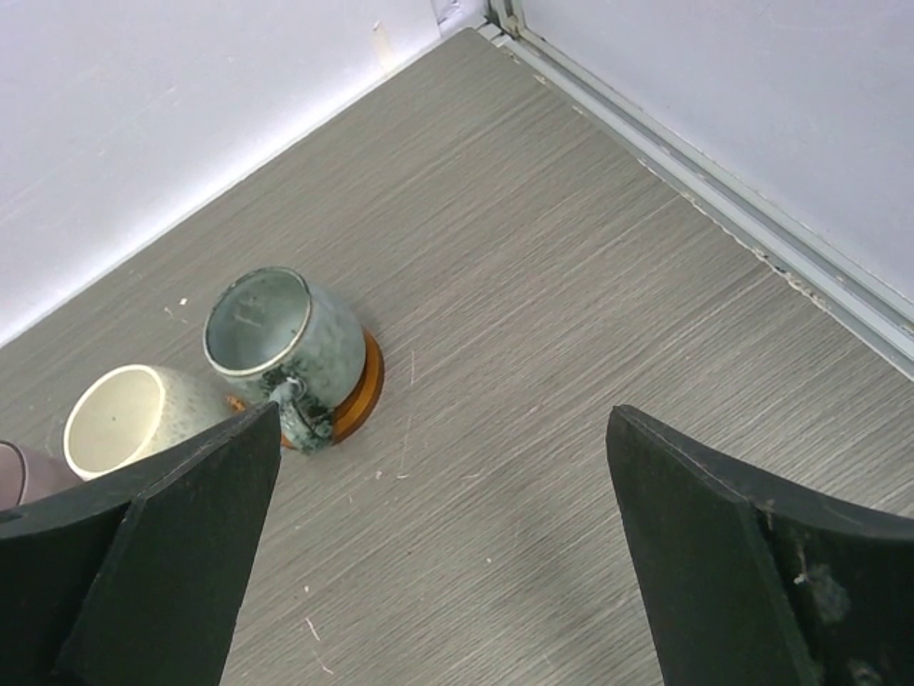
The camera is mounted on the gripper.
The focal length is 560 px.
> How far does the TCP still need to travel forward to reach the level of the white cup seen at (140, 408)? (in centimetres) Leave out the unit.
13.2
> In gripper-forward terms, how far away is the purple cup seen at (33, 475) from the tips? (in centimetres) Leave out the unit.
8.9
> What is the lateral distance, with direction, from the gripper tips to the purple cup seen at (33, 475)? (in centimetres) Leave out the unit. Count right as positive.
-27.3
